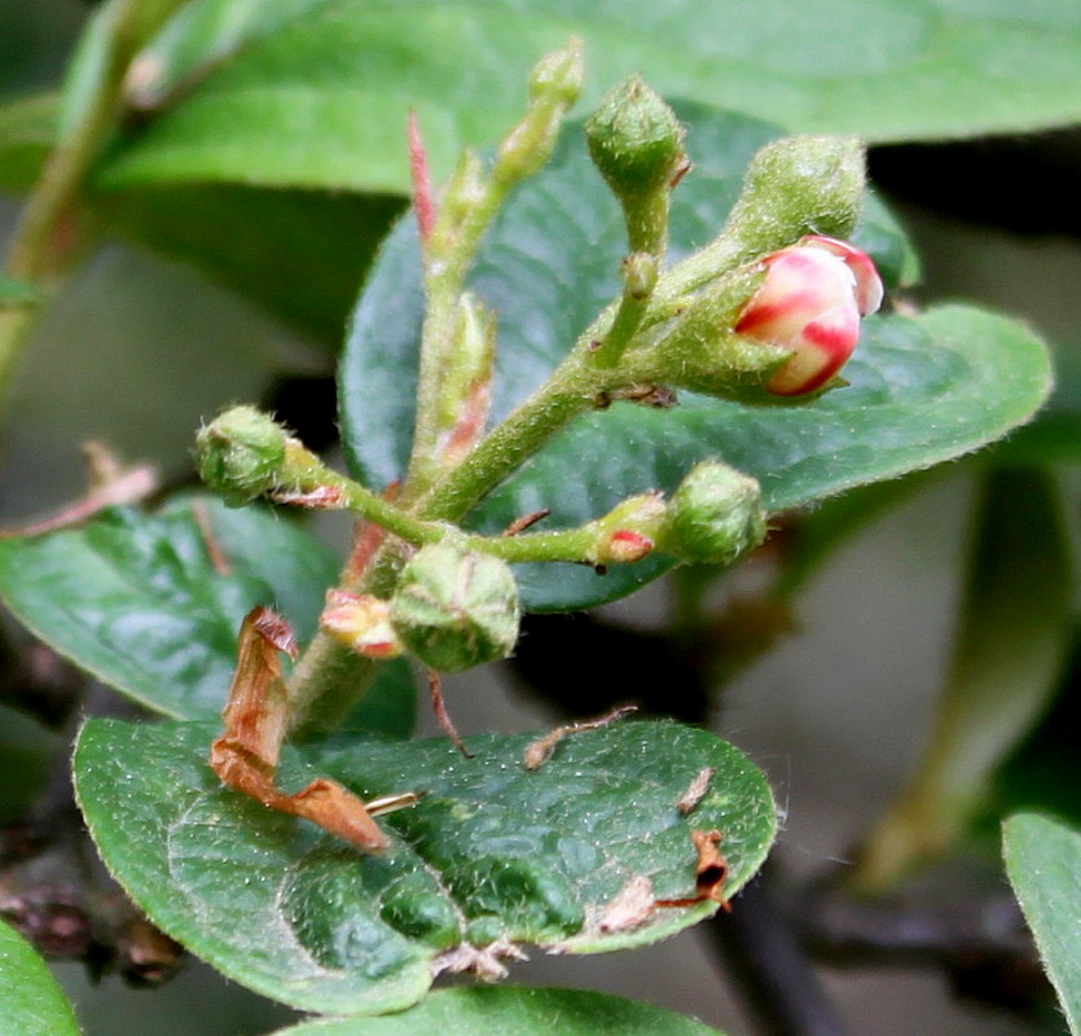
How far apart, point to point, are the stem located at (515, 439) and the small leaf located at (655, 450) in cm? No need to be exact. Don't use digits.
One centimetre.

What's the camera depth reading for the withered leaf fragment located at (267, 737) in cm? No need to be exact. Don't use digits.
Nine centimetres.

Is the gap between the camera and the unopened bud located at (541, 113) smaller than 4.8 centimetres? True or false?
False.

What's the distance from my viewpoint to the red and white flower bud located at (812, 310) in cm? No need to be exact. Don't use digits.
Nine centimetres.

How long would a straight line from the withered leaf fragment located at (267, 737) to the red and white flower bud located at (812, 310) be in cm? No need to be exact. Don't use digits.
Three centimetres.

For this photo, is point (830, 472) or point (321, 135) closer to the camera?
Point (830, 472).

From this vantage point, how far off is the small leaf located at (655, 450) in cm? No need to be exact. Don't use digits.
Ten centimetres.

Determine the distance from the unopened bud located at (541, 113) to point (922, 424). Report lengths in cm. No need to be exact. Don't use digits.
Two centimetres.

